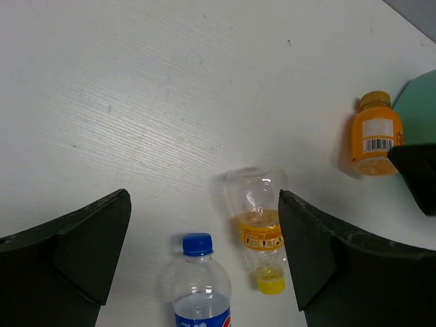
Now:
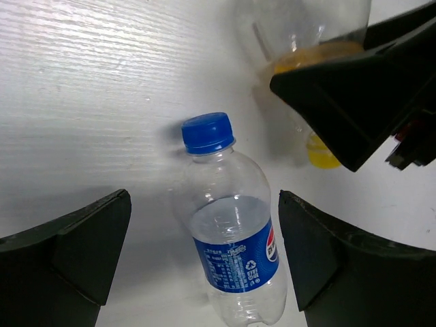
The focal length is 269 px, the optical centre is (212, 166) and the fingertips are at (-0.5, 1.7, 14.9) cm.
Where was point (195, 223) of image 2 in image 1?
[180, 305]
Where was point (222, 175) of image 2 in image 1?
[201, 273]
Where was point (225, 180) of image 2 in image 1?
[203, 276]
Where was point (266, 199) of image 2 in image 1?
[227, 295]
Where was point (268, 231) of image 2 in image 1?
[225, 318]
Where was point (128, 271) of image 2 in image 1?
out of view
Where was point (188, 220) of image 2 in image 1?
[175, 301]
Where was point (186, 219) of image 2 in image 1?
[174, 300]
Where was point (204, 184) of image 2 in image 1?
[190, 277]
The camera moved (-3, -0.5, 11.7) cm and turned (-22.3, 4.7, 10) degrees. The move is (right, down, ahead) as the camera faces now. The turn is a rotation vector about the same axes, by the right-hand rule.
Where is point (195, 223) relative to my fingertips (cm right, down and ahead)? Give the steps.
In image 1: (180, 305)
Lens distortion: small, but the point shifts too little to triangulate reliably
Depth ≈ 16.8 cm
Right of the camera = (x - centre x) · depth / focal length = (195 - 212) · 16.8 / 269 = -1.1 cm
Down from the camera = (y - centre y) · depth / focal length = (223 - 166) · 16.8 / 269 = 3.6 cm
Offset = (right, down, depth) - fingertips = (-1.1, 3.6, 16.8) - (-0.5, 1.7, 14.9) = (-0.6, 1.9, 1.9) cm
Between the fingers? no
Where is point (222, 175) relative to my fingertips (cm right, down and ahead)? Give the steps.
In image 1: (201, 273)
Lens distortion: small
With the camera's turn undone = (201, 273) rotated by (22.3, -4.7, -10) degrees = (189, 166)
Shift in x = 189 - 222 = -33 px
Pixels from centre = 189 - 212 = -23 px
Depth = (focal length · move right - pixels from centre · move ahead) / shift = (269 · (-3) - (-23) · 11.7) / (-33) = (-807 - (-269.1)) / (-33) = -537.9 / (-33) = 16.3 cm
Right of the camera = (x - centre x) · depth / focal length = (222 - 212) · 16.3 / 269 = 0.6 cm
Down from the camera = (y - centre y) · depth / focal length = (175 - 166) · 16.3 / 269 = 0.5 cm
Offset = (right, down, depth) - fingertips = (0.6, 0.5, 16.3) - (-0.5, 1.7, 14.9) = (1.1, -1.2, 1.4) cm
Between the fingers? no
